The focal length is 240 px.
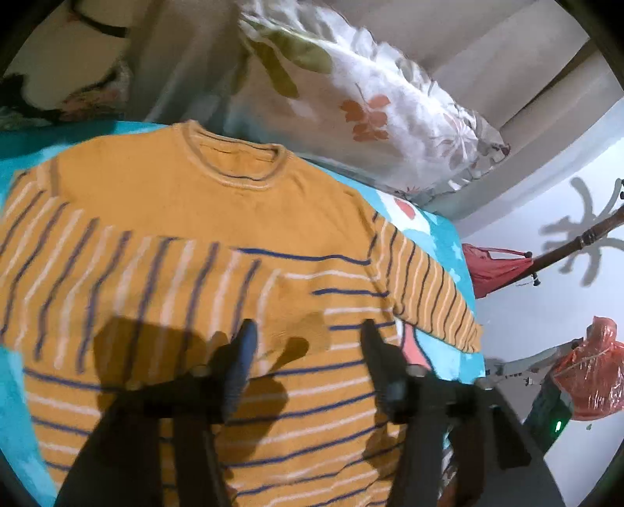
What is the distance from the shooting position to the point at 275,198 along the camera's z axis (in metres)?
0.266

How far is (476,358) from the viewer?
1.423 ft

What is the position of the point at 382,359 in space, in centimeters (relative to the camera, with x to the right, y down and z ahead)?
(2.8, 3.8, 8.4)

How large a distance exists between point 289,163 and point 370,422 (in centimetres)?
32.2

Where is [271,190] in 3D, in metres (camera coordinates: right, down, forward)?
(-0.043, -0.081, 0.267)

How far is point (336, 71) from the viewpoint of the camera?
0.631 feet

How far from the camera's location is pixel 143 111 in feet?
0.768

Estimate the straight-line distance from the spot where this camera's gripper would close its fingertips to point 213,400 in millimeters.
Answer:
75

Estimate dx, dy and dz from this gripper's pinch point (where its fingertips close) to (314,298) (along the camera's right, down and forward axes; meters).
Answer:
(0.006, 0.001, 0.101)

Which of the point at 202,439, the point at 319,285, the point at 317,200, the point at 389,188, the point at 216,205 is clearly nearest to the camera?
the point at 202,439

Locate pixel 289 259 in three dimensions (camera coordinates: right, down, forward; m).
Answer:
(-0.020, -0.002, 0.242)

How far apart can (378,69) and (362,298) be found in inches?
10.75

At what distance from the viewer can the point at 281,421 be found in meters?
0.175

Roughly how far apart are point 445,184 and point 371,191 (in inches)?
7.13

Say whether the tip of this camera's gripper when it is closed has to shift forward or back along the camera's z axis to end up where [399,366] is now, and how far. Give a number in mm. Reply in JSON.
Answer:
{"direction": "back", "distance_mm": 51}

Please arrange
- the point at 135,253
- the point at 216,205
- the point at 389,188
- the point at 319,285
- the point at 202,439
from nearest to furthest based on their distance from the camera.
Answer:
the point at 202,439
the point at 135,253
the point at 216,205
the point at 319,285
the point at 389,188

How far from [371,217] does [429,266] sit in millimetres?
137

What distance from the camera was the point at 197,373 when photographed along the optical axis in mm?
73

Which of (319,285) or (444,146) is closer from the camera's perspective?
(319,285)

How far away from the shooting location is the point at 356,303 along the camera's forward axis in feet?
0.884

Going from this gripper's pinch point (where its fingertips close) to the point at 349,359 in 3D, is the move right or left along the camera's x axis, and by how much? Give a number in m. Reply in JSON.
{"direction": "right", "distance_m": 0.043}

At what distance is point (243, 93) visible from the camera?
8.85 inches

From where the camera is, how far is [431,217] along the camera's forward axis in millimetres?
520

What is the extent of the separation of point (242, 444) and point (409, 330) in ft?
0.872

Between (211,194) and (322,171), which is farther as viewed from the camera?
(322,171)

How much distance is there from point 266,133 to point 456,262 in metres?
0.493

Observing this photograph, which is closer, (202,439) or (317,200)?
(202,439)
